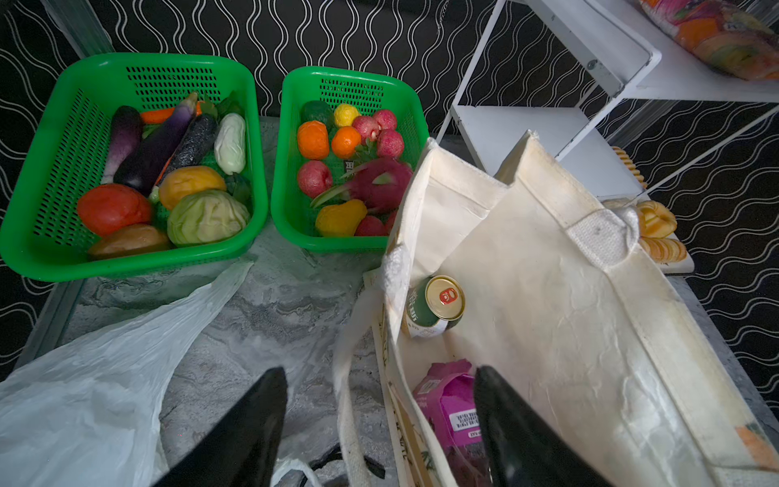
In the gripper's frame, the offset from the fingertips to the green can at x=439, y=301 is 7 centimeters to the right, 14 centimeters down and 20 centimeters forward.
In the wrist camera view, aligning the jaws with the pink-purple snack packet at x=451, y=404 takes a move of 7 centimeters to the right and 18 centimeters down.
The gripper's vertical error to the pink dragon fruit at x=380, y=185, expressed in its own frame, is 5 centimeters down.
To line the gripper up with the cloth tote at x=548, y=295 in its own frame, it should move 15 centimeters to the right and 7 centimeters down.
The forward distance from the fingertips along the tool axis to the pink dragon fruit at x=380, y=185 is 36 centimeters.
